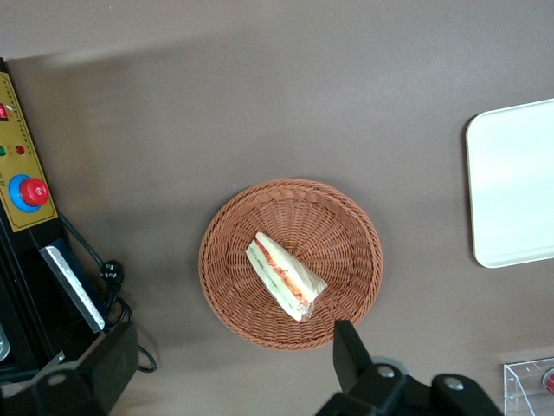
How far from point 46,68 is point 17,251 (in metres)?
0.288

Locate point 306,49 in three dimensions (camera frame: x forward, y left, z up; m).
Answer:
(0.515, -0.042, 0.250)

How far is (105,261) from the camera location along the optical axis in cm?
59.5

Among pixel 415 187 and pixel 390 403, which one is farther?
pixel 415 187

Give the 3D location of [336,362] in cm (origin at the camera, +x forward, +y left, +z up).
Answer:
(14.5, -2.5, -6.5)

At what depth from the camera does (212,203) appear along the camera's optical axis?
0.570 m

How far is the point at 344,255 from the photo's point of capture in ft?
1.887

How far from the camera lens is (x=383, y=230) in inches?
22.71

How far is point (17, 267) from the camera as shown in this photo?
18.14 inches

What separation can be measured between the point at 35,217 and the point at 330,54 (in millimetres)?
516

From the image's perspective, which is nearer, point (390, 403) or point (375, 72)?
point (390, 403)

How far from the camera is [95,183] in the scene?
565 mm

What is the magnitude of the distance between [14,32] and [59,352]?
0.494 meters

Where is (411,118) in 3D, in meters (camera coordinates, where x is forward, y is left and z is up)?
(0.534, -0.211, 0.150)

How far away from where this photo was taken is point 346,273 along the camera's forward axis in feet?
1.911

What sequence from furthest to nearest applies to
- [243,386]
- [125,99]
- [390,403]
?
[243,386] > [125,99] > [390,403]

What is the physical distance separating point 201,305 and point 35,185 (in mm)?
328

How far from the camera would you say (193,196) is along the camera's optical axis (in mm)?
568

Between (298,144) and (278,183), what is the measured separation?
84 millimetres

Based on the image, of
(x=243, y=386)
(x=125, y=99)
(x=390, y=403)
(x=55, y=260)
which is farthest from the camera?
(x=243, y=386)

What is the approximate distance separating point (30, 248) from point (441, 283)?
2.186 feet

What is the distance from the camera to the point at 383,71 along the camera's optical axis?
20.45 inches
